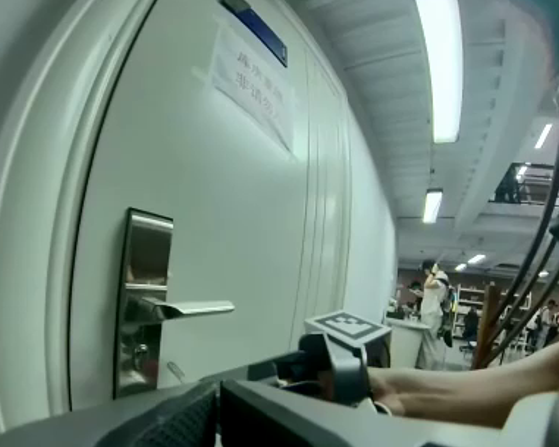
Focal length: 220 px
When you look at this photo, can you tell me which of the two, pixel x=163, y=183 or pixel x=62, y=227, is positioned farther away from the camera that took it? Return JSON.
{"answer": "pixel x=163, y=183"}

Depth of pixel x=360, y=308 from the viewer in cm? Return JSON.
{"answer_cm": 138.6}

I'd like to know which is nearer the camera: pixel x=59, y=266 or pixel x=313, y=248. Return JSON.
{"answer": "pixel x=59, y=266"}

